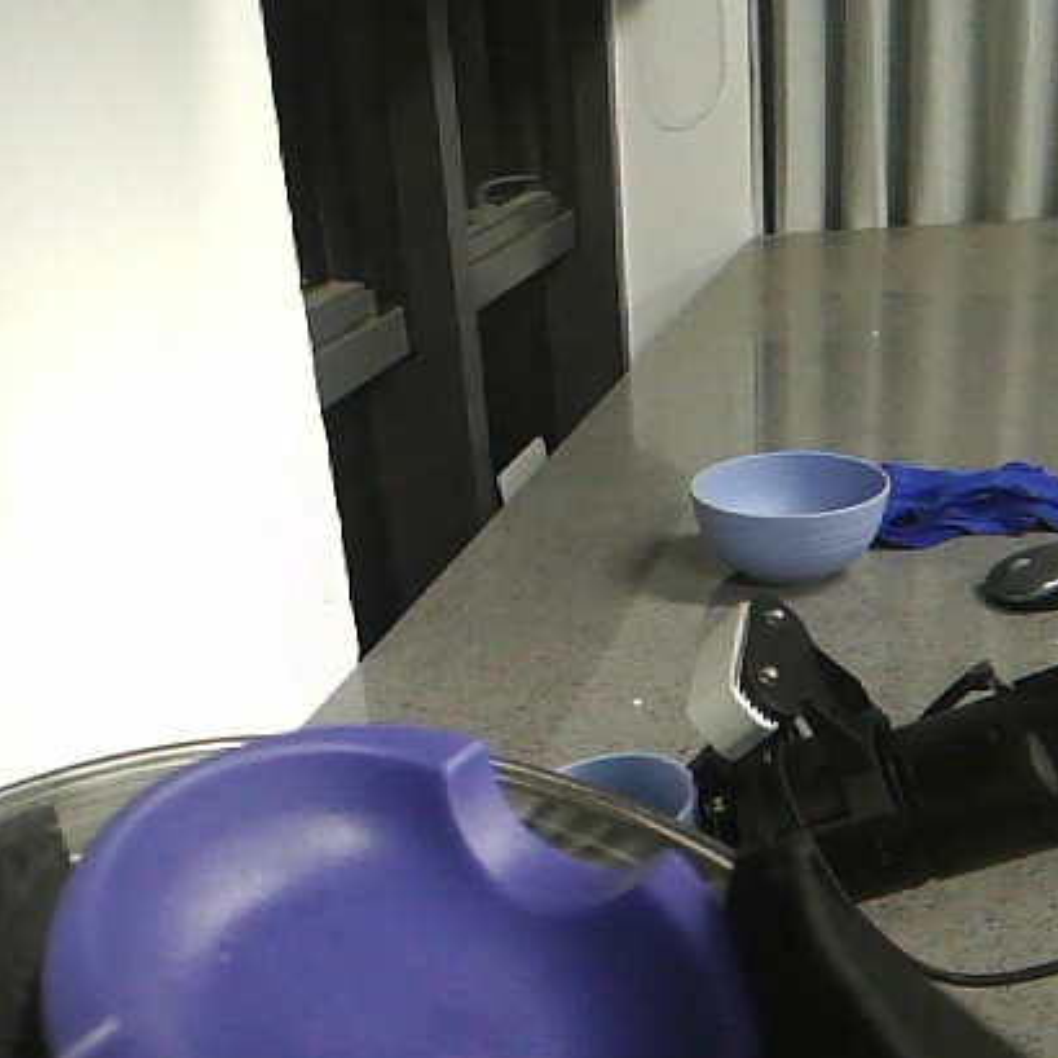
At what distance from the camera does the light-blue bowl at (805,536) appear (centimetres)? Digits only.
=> 94.8
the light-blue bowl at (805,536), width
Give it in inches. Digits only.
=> 5.2
